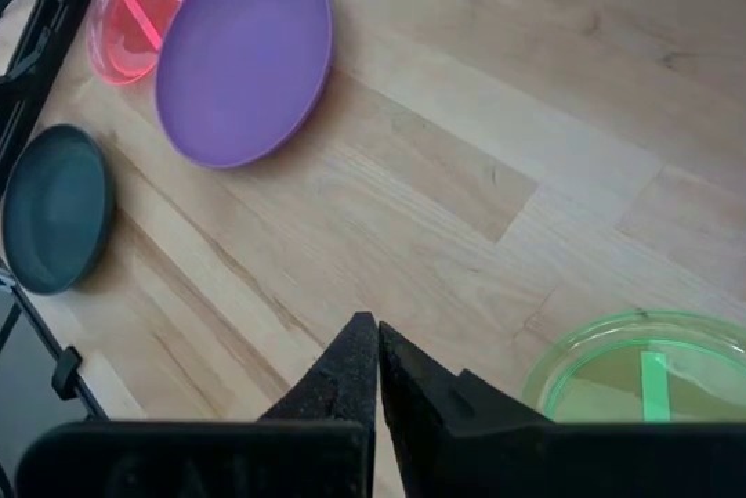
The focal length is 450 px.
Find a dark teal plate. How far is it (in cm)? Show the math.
Pixel: (61, 192)
Opposite edges: (58, 126), (58, 291)
Apparent size = 291 - 126 = 165 px
True size ~ 18.8 cm
Distance = focal length * true size / apparent size = 450 * 18.8 / 165 = 51.3 cm
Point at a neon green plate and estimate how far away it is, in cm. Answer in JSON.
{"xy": [652, 365], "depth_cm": 25.7}
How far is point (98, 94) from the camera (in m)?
0.52
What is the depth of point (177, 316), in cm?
43.4
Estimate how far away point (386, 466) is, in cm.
32.7
